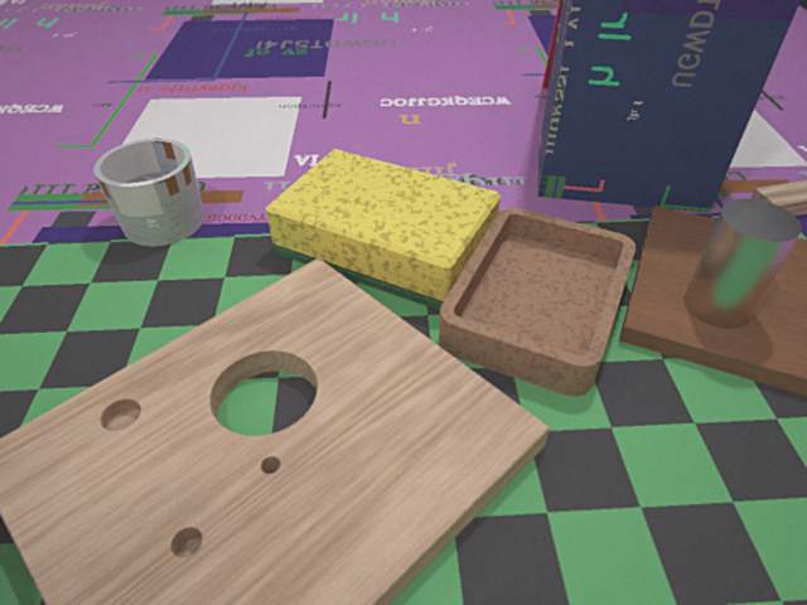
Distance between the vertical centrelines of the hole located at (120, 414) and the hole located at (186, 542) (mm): 65
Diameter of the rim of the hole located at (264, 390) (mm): 44
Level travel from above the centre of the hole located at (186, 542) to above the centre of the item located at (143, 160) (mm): 210
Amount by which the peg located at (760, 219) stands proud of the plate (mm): 50
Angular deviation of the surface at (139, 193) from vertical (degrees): 2
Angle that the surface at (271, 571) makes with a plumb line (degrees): 90
